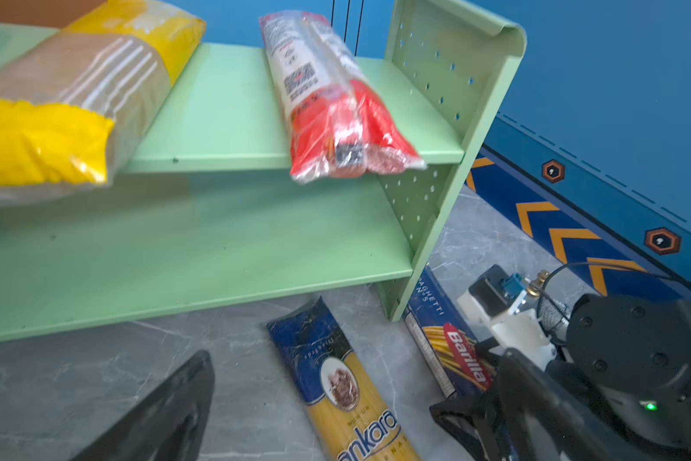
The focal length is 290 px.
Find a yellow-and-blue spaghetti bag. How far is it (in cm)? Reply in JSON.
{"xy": [357, 426], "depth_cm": 30.2}
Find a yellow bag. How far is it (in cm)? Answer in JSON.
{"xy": [49, 123], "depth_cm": 11.7}
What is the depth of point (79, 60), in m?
0.15
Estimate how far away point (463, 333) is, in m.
0.39
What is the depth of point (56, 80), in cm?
13.6
